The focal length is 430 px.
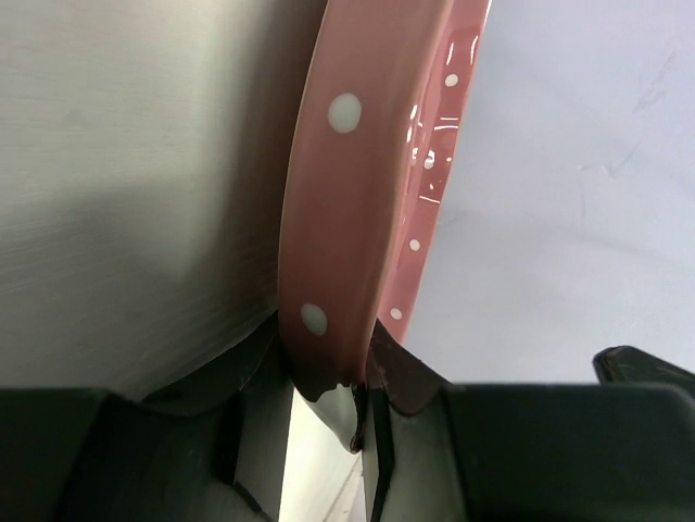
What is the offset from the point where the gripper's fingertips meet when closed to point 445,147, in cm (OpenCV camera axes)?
(6.2, -8.3, 8.4)

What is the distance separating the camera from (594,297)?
41.8 cm

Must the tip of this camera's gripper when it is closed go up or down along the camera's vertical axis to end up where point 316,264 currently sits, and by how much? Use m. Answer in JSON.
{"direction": "up", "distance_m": 0.018}

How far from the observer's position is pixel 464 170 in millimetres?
433

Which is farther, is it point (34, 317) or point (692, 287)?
point (692, 287)

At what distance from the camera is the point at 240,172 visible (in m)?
0.10

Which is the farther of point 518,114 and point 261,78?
point 518,114

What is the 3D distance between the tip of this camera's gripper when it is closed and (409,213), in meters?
0.11

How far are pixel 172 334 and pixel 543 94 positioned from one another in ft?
1.34

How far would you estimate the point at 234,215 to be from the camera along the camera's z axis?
10.2 cm

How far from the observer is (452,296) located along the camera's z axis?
0.47 m

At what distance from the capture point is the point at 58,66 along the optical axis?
0.05 m

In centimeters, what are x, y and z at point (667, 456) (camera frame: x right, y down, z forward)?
(2.4, 1.4, 3.1)

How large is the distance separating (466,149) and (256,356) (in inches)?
15.22

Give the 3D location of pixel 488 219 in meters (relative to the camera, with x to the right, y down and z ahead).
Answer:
(0.149, -0.050, 0.437)

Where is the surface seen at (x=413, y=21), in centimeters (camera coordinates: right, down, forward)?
(1.4, -4.8, 8.2)

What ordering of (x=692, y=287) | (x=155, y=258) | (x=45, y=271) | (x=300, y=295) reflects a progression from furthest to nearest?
(x=692, y=287) → (x=300, y=295) → (x=155, y=258) → (x=45, y=271)

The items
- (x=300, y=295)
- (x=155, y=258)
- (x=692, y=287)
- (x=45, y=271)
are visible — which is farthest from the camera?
(x=692, y=287)

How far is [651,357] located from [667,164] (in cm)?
28.8

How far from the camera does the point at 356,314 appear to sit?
100mm

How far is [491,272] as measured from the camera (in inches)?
17.76

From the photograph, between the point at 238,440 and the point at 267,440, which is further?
the point at 267,440

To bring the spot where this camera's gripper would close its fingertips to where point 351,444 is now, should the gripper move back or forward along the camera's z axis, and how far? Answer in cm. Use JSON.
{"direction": "back", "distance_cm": 3.3}

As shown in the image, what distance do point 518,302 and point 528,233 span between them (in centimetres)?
7.5

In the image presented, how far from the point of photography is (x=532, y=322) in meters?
0.45

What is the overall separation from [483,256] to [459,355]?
0.12 m

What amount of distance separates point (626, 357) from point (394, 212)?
13.4cm
